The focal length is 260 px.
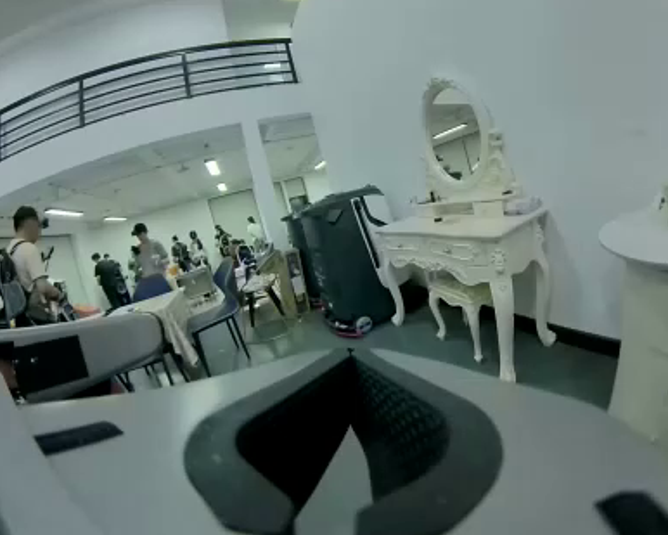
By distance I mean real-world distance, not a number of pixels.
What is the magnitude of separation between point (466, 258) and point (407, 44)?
141.3 centimetres

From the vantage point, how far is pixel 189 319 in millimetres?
2125

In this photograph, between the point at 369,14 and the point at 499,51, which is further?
the point at 369,14

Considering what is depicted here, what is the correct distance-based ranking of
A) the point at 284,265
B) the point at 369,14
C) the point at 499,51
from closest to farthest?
the point at 499,51, the point at 369,14, the point at 284,265

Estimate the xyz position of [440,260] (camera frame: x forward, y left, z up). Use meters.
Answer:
(1.264, -0.540, 0.026)

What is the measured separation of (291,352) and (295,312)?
67.1cm

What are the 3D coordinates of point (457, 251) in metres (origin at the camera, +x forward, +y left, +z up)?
(1.100, -0.557, 0.059)

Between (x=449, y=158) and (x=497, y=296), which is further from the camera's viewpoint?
(x=449, y=158)

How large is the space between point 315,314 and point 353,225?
1.097 m

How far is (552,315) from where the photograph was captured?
1.133m

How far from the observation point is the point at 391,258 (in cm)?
167.1

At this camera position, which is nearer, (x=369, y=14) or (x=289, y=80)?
(x=369, y=14)

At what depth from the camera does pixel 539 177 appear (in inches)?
37.57

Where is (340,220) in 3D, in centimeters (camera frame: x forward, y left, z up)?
(184.8, -4.3, 33.6)

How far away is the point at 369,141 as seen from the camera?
2093mm

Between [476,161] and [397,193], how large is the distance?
0.818 m

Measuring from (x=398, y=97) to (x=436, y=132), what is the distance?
1.387ft

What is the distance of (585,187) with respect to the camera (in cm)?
77.3

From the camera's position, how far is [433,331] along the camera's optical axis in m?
1.714

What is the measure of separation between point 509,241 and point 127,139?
155.51 inches

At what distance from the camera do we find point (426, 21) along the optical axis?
1.050 meters

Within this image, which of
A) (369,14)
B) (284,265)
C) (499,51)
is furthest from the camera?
(284,265)

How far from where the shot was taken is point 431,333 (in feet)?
5.614
